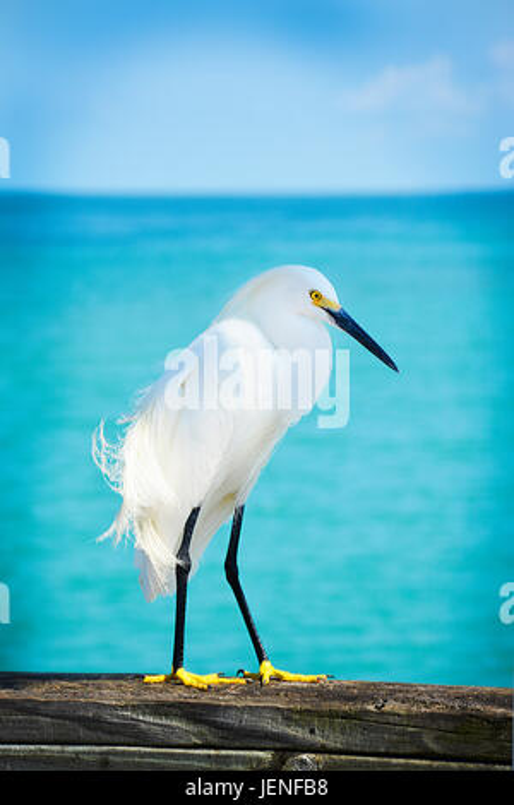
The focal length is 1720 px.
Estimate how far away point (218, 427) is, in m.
1.48
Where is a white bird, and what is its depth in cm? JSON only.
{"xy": [220, 437], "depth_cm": 147.9}
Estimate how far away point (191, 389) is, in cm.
149.2
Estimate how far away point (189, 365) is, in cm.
148.2
